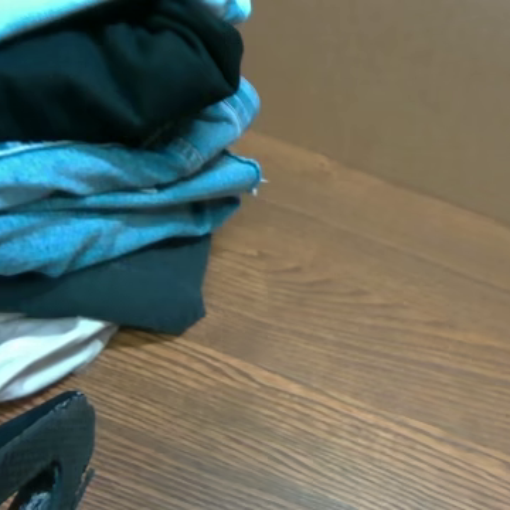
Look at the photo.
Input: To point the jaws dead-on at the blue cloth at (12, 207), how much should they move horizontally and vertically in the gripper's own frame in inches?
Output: left 5.3; up 0.1
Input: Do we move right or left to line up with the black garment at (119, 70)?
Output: left
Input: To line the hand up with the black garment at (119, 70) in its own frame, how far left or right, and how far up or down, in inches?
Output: left 3.5; up 2.2
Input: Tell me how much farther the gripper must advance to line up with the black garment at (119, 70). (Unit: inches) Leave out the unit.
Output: 6.1
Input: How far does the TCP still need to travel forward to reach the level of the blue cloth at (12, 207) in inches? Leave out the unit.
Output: 4.8
